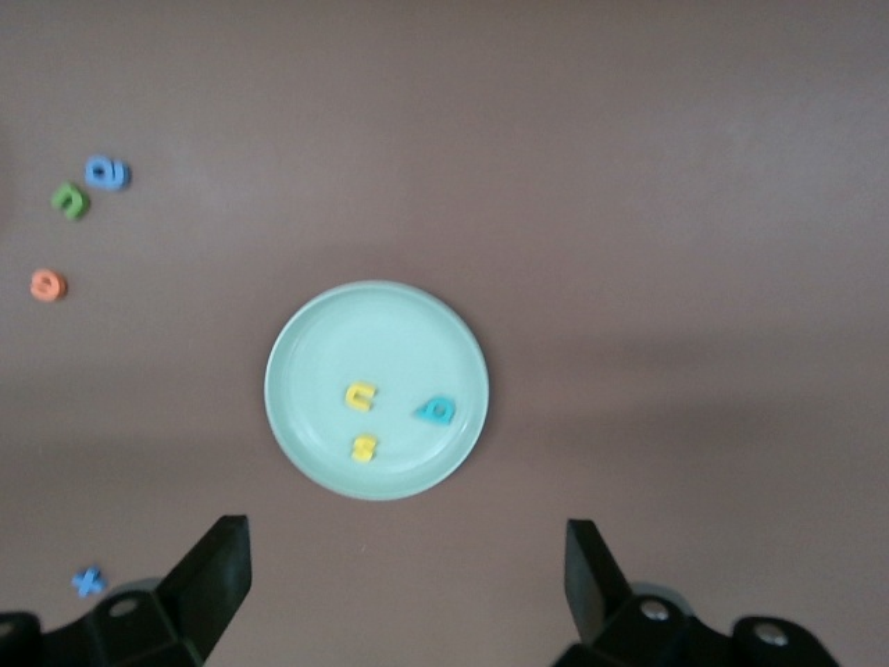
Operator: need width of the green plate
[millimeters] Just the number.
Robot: 198
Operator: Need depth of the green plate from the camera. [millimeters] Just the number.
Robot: 491
